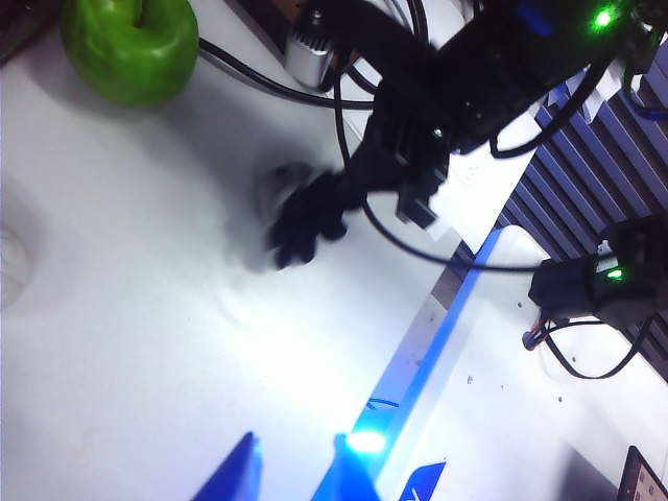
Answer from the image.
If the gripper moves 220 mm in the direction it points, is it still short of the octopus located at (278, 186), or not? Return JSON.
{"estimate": true}
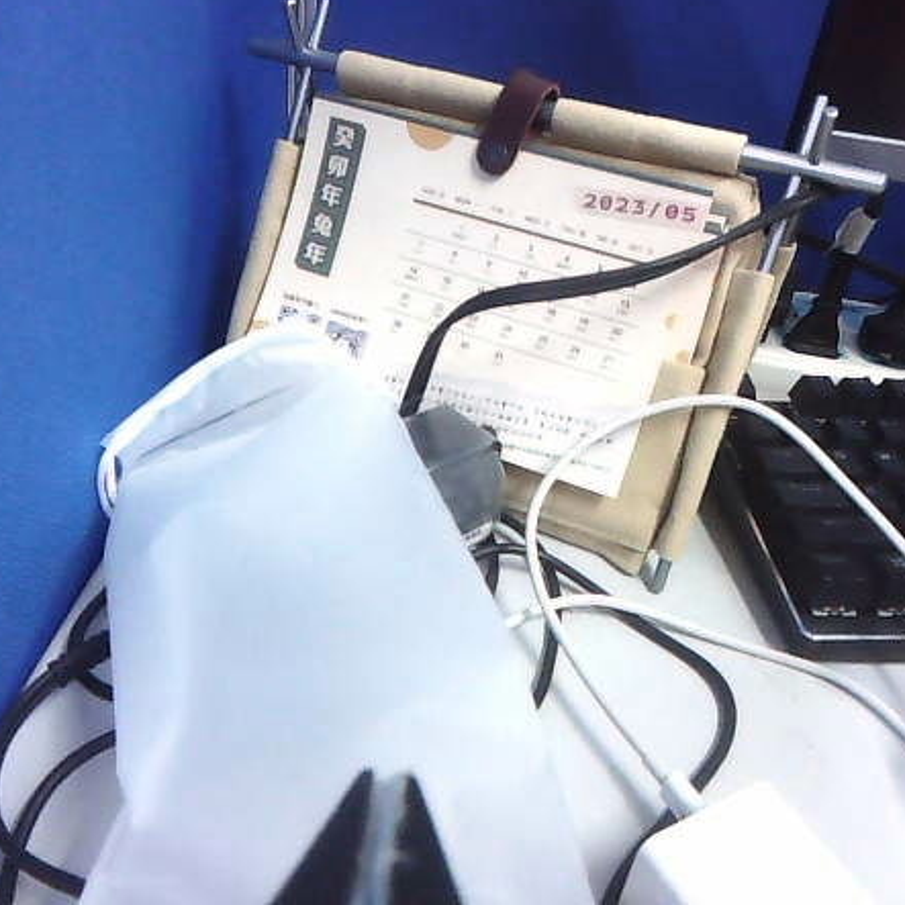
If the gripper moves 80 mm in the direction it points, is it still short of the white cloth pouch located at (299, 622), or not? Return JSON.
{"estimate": true}
